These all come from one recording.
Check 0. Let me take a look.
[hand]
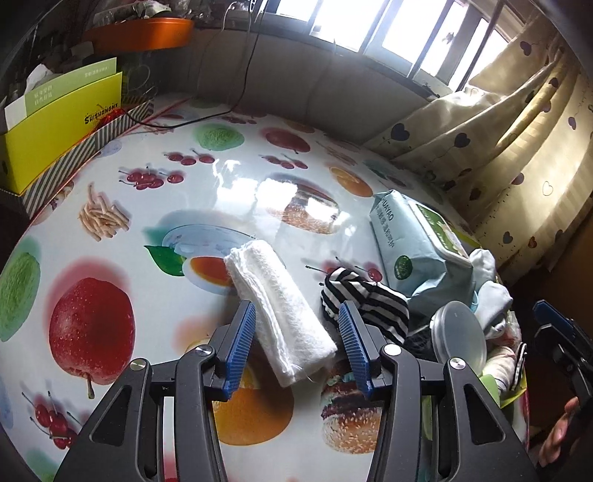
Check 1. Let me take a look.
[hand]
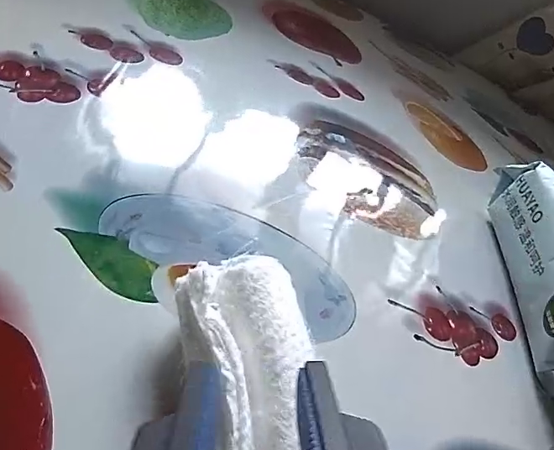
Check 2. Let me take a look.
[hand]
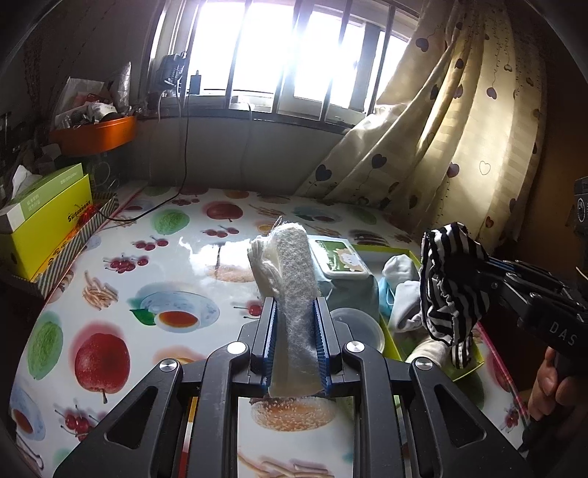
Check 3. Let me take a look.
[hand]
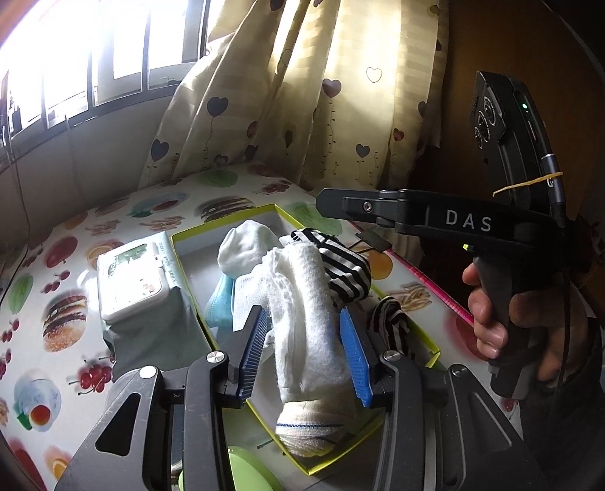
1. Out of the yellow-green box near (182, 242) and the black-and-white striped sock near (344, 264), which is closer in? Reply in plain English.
Going with the black-and-white striped sock.
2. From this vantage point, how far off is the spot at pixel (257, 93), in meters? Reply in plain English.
That's 0.41 m.
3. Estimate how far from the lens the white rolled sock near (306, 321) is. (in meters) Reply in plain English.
It's about 0.13 m away.
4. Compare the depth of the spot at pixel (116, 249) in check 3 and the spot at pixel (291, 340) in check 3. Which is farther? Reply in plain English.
The spot at pixel (116, 249) in check 3 is deeper.
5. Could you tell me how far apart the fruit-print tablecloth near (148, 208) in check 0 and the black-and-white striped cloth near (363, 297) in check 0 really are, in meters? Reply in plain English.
They're about 0.21 m apart.
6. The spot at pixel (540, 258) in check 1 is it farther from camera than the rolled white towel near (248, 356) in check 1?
Yes
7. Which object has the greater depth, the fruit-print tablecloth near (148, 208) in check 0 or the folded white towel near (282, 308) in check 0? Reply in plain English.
The fruit-print tablecloth.
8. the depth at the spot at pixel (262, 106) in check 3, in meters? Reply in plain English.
Close to 0.45 m.
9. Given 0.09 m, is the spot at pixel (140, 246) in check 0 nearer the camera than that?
No
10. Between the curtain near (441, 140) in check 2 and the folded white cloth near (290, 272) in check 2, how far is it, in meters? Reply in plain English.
Around 0.73 m.
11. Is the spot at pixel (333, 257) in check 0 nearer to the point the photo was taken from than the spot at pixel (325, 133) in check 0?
Yes
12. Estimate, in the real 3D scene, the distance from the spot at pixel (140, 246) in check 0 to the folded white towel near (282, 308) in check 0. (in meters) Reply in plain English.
It's about 0.13 m.
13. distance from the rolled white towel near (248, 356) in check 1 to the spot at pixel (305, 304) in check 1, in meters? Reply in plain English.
About 0.06 m apart.
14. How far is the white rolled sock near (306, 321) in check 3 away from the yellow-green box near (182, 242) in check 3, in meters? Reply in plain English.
approx 0.21 m
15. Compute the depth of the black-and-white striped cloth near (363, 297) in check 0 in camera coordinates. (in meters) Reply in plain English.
I'd estimate 0.16 m.
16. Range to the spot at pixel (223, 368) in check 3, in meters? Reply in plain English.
0.07 m or so.
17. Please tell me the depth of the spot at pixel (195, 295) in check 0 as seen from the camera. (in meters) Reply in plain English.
Close to 0.16 m.
